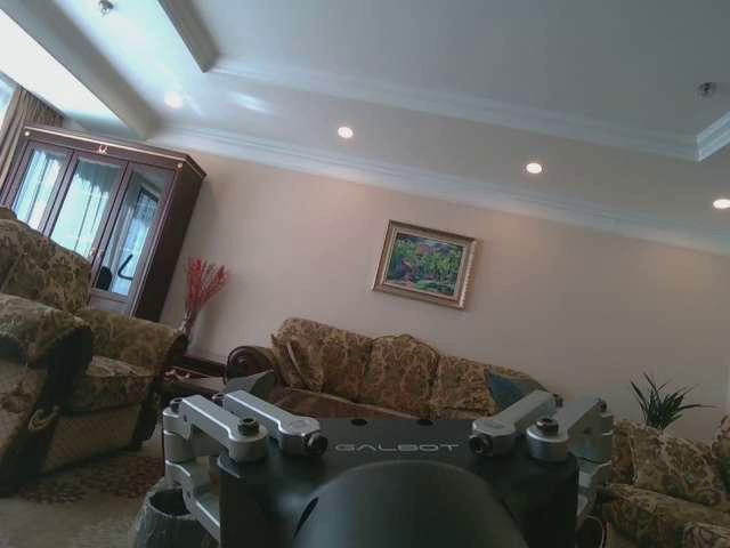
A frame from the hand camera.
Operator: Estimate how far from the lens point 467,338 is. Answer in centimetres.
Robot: 372.2 centimetres
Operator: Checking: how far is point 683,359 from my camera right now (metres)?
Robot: 3.572 metres
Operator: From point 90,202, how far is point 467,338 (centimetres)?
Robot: 338.4 centimetres
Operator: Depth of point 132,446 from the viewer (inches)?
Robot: 91.2 inches
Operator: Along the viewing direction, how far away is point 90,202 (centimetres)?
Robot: 377.6 centimetres
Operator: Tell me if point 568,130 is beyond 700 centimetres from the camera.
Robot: Nope
